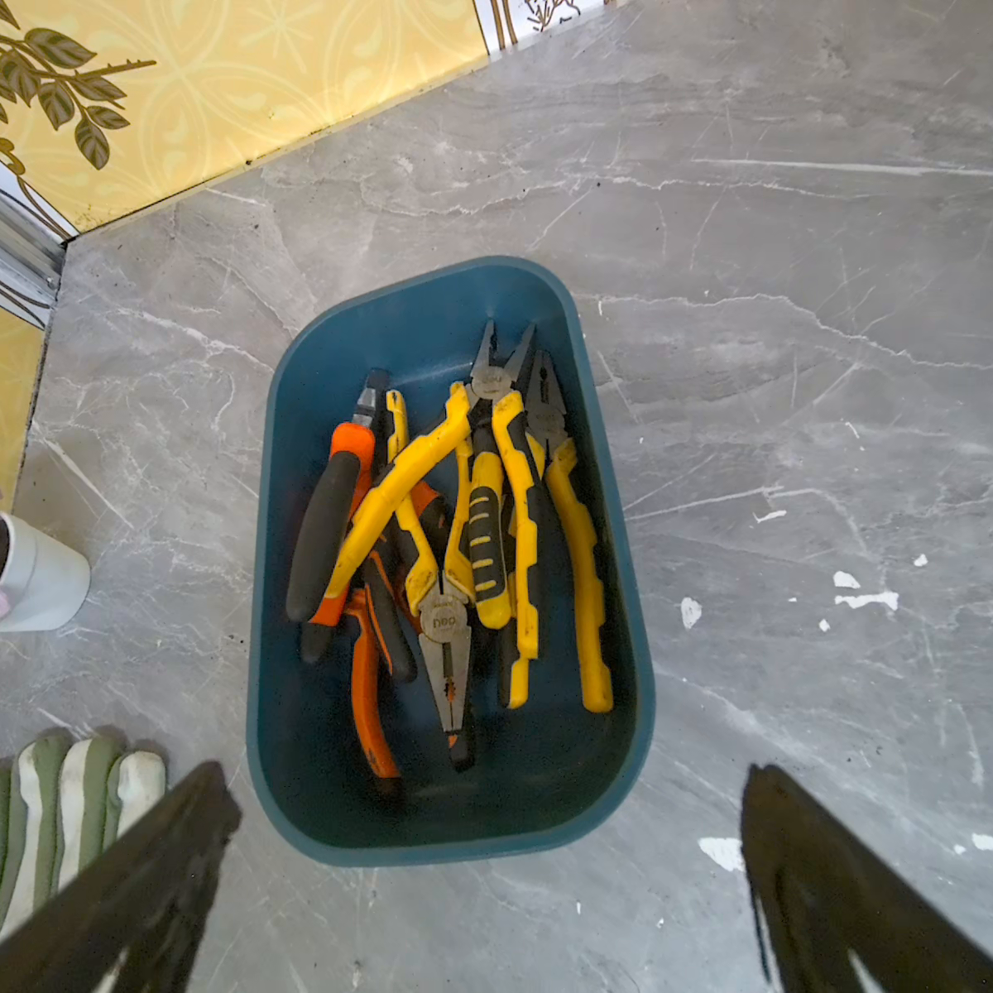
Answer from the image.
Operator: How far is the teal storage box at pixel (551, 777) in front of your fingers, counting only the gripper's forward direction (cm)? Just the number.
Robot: 10.1
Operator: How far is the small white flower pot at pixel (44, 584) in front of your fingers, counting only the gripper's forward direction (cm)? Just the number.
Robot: 21.1
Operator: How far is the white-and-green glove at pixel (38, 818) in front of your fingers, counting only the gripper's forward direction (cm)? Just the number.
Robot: 13.3
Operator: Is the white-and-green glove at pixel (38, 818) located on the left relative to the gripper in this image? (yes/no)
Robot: Yes
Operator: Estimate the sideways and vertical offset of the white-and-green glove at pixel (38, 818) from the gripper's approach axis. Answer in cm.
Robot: 24.3 to the left, 20.8 down
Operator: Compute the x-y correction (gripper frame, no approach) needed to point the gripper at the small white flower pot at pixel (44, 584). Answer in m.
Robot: 0.262 to the left, 0.116 down
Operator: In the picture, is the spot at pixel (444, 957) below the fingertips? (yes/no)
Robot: Yes
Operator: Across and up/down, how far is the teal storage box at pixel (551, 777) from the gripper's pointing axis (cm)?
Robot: 3.3 to the right, 13.2 down
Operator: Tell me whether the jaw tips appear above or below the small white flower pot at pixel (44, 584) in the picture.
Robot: Below
